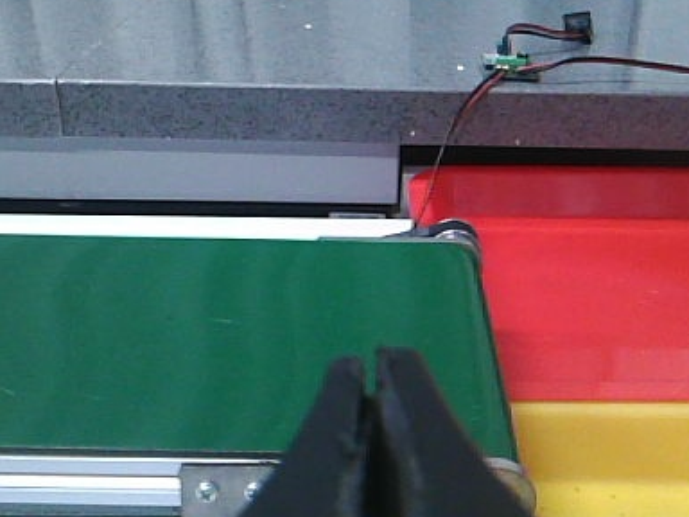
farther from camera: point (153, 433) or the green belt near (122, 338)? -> The green belt near (122, 338) is farther.
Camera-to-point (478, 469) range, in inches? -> It's 3.4 inches away.
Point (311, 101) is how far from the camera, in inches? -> Maybe 22.1 inches.
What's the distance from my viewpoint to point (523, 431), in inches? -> 14.8 inches.
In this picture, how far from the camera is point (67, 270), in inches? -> I'd say 15.6 inches.
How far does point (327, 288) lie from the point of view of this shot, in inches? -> Looks like 15.1 inches.
